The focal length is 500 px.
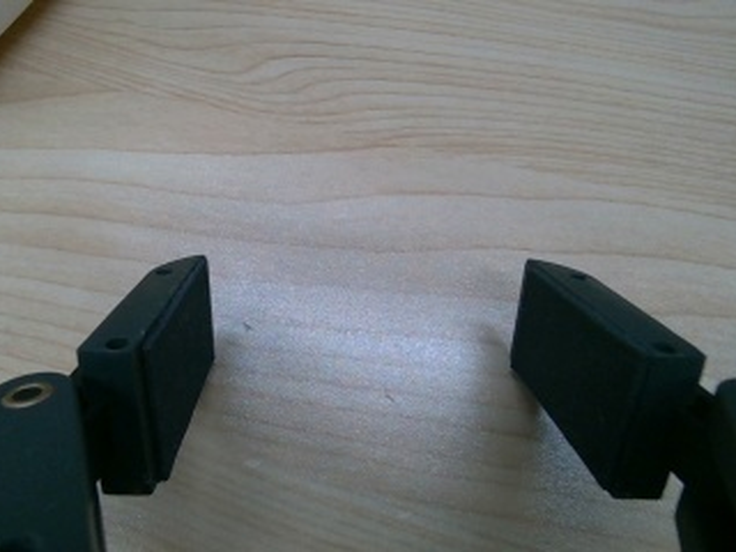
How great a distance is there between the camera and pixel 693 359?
67 millimetres

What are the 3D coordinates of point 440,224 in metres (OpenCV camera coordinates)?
(0.017, -0.013, 0.125)

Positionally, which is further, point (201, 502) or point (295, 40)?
point (295, 40)

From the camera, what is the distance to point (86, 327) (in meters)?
0.10

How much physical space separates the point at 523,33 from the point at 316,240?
0.336 ft

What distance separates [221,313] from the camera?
0.355ft

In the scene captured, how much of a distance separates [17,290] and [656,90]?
0.596 feet

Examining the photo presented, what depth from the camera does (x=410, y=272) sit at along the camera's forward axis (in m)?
0.12

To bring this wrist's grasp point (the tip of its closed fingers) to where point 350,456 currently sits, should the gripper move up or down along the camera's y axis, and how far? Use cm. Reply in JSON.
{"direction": "down", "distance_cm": 2.8}

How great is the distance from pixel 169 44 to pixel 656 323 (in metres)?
0.15

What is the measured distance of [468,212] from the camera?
127 millimetres

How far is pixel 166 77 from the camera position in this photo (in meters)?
0.14

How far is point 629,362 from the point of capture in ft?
0.23

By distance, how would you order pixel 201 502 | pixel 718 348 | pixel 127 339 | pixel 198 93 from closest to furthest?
1. pixel 127 339
2. pixel 201 502
3. pixel 718 348
4. pixel 198 93

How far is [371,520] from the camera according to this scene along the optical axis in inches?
3.62

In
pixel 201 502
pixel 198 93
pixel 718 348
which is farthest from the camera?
pixel 198 93

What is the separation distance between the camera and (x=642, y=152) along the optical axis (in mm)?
143

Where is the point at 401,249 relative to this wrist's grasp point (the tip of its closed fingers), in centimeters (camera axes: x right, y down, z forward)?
(0.9, -1.3, 0.8)

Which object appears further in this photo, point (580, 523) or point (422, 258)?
point (422, 258)

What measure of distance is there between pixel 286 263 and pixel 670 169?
10.7cm

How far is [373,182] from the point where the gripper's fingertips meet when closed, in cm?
3.4

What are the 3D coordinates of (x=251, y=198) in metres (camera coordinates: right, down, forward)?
(-0.029, -0.019, 0.123)

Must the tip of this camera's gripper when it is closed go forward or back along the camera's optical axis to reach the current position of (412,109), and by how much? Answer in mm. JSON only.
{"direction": "forward", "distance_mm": 30}

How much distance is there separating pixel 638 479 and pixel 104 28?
0.18m

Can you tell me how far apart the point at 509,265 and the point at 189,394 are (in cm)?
7.8

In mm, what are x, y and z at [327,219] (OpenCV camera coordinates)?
(-10, -14, 122)
